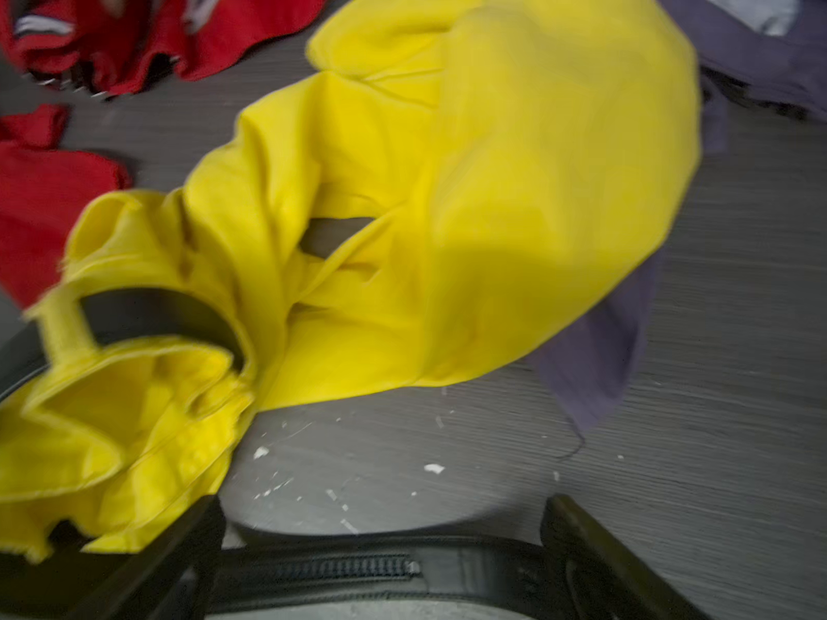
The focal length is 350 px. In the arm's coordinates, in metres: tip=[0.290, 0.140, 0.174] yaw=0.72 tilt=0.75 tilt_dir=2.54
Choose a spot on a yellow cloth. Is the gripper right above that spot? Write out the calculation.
Yellow cloth: pixel (495, 125)
Going straight down, the gripper lands at: (441, 448)
Offset right in the picture ~ 0.040 m
Offset up in the picture ~ 0.155 m
Picture right, in the arm's axes = (cos(yaw), sin(yaw)) = (cos(0.72), sin(0.72)) = (0.752, 0.659)
Picture up, in the arm's axes = (-sin(yaw), cos(yaw)) = (-0.659, 0.752)
Move = offset right * picture right + offset up * picture up = 0.040 * (0.752, 0.659) + 0.155 * (-0.659, 0.752) = (-0.072, 0.143) m
New position = tip + move = (0.290, 0.140) + (-0.072, 0.143) = (0.218, 0.283) m
Distance to move = sqrt((-0.072)**2 + 0.143**2) = 0.160 m
Lined up (within 0.02 m)? 0.160 >= 0.02, so no
